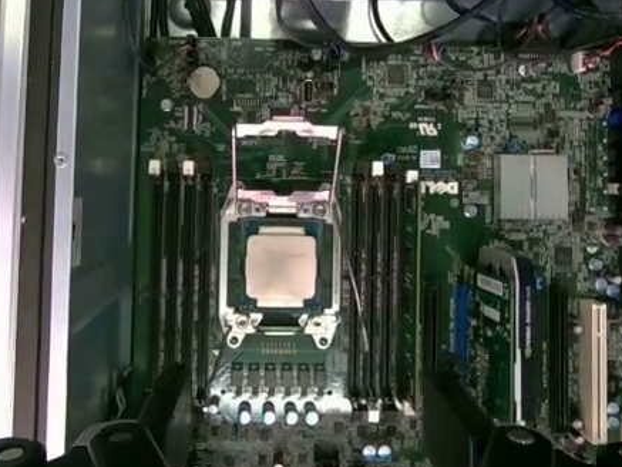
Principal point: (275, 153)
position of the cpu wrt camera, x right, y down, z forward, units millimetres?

(3, 69, 348)

